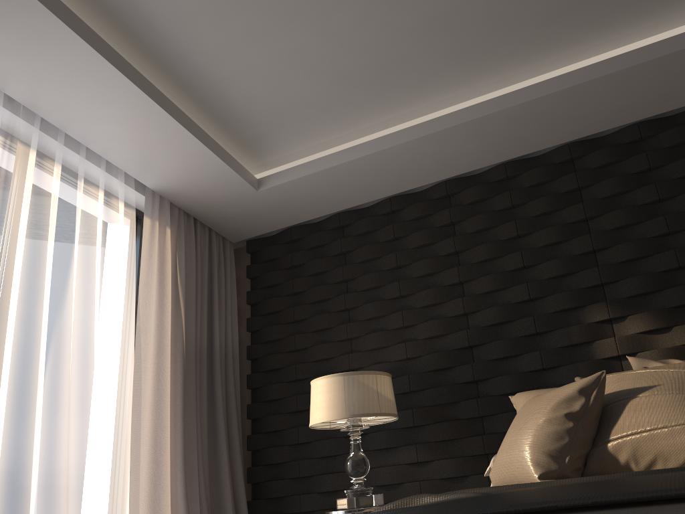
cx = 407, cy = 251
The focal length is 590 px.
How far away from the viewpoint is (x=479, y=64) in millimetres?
3085

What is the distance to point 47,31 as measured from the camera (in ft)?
7.70

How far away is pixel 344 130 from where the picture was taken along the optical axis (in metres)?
3.52

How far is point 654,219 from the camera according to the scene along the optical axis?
10.5ft

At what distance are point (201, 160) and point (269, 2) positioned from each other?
3.67ft

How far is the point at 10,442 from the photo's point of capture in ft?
7.95

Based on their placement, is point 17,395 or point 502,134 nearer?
point 17,395

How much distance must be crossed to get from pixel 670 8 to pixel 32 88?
9.83 ft

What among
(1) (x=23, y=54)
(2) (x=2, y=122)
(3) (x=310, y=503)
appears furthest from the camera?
(3) (x=310, y=503)

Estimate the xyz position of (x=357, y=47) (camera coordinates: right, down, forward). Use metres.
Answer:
(-0.24, -0.99, 2.87)

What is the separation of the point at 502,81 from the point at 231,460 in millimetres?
2841

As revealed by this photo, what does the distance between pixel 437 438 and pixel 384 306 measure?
0.87 metres

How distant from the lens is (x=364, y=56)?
9.63 feet

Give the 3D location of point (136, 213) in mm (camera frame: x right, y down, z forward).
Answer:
(-1729, -242, 3755)

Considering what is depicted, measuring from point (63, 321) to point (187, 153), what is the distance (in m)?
1.08

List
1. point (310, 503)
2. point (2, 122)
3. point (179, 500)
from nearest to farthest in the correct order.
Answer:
point (2, 122), point (179, 500), point (310, 503)

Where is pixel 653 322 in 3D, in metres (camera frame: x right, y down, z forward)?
(1.28, 0.37, 3.05)

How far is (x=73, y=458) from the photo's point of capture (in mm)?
2700

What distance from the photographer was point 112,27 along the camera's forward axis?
2.59 m

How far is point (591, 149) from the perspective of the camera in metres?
3.50

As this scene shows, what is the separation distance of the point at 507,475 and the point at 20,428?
2.00 metres

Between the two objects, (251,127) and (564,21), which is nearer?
(564,21)

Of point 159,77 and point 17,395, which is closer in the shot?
point 17,395
